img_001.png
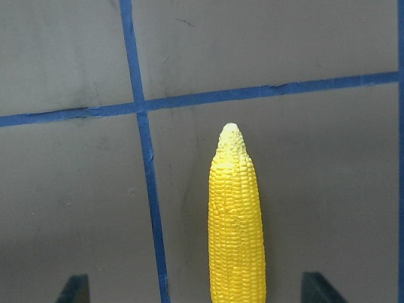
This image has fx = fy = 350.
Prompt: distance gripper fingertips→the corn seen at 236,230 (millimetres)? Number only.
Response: 147

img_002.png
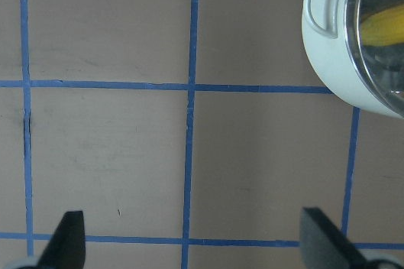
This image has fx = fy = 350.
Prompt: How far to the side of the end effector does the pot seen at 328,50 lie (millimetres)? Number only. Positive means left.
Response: -181

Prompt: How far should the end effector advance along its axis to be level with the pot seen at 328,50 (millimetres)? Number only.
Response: 259

